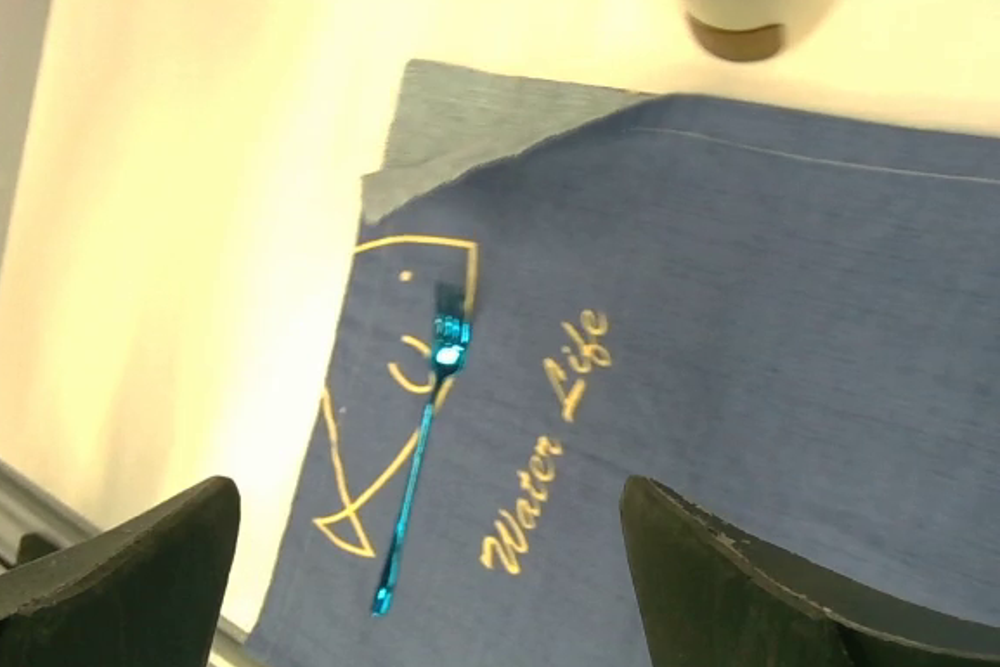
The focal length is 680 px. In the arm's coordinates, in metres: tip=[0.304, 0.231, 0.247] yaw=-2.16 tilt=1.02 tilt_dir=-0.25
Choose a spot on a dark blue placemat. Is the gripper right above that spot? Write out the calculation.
Dark blue placemat: pixel (756, 321)
Going straight down, the gripper lands at: (645, 458)
Gap right in the image: about 0.055 m
Gap up in the image: about 0.067 m
Image right, in the arm's axes = (cos(yaw), sin(yaw)) = (cos(-2.16), sin(-2.16)) = (-0.556, -0.831)
Image up, in the arm's axes = (-sin(yaw), cos(yaw)) = (0.831, -0.556)
Move = gap right * image right + gap up * image up = 0.055 * (-0.556, -0.831) + 0.067 * (0.831, -0.556) = (0.025, -0.083) m
Goal = tip + move = (0.304, 0.231) + (0.025, -0.083) = (0.329, 0.148) m
Length of the move = sqrt(0.025^2 + (-0.083)^2) = 0.087 m
Lined up (within 0.02 m)? 0.087 >= 0.02, so no
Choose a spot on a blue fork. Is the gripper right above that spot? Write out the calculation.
Blue fork: pixel (418, 461)
Going straight down, the gripper lands at: (645, 458)
Gap right in the image: about -0.135 m
Gap up in the image: about -0.005 m
Image right, in the arm's axes = (cos(yaw), sin(yaw)) = (cos(-2.16), sin(-2.16)) = (-0.556, -0.831)
Image up, in the arm's axes = (-sin(yaw), cos(yaw)) = (0.831, -0.556)
Move = gap right * image right + gap up * image up = -0.135 * (-0.556, -0.831) + (-0.005) * (0.831, -0.556) = (0.071, 0.115) m
Goal = tip + move = (0.304, 0.231) + (0.071, 0.115) = (0.375, 0.346) m
Length of the move = sqrt(0.071^2 + 0.115^2) = 0.135 m
Lined up (within 0.02 m)? 0.135 >= 0.02, so no
